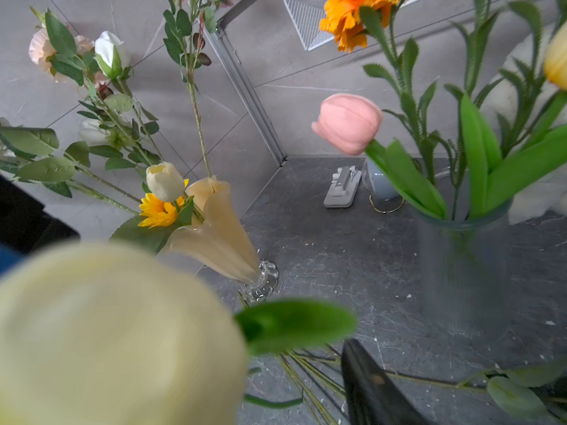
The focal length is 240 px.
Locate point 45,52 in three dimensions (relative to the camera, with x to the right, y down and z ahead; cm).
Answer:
(-37.6, -23.5, 36.2)

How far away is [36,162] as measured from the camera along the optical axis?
28.5 cm

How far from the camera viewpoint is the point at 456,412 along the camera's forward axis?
0.261 metres

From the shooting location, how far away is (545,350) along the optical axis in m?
0.262

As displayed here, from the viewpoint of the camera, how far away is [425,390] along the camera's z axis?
28.4 centimetres

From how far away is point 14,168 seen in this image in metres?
0.303

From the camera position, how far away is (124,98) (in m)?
0.404

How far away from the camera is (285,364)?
0.374 metres

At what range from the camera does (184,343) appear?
62mm

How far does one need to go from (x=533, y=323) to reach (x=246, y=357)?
36.5 cm

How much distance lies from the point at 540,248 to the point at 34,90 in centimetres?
86.3

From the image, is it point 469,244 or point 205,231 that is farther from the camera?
point 205,231

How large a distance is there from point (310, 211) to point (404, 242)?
0.744 ft

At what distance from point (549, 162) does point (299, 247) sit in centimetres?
41.5

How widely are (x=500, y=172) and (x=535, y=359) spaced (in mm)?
237

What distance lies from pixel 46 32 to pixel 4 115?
0.180m

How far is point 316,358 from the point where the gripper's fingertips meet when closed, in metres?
0.311

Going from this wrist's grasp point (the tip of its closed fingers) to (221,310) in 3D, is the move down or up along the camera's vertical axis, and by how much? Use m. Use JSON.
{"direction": "up", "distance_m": 0.021}

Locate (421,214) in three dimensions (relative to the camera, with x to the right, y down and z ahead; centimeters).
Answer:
(11.9, 0.2, 20.8)

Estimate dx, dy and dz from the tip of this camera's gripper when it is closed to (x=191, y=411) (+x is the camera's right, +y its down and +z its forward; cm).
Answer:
(-2.0, -0.6, -3.8)

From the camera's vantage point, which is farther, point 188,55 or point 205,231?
point 188,55

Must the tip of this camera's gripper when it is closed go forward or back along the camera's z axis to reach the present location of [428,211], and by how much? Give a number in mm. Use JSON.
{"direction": "forward", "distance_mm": 103}

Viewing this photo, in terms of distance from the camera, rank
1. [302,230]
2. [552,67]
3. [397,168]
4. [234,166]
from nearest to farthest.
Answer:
[552,67] → [397,168] → [302,230] → [234,166]

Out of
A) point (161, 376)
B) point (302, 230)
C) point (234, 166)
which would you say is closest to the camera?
point (161, 376)

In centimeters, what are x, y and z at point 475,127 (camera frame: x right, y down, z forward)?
(12.2, -5.0, 15.5)

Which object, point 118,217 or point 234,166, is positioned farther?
point 234,166

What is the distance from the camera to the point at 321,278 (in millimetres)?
445
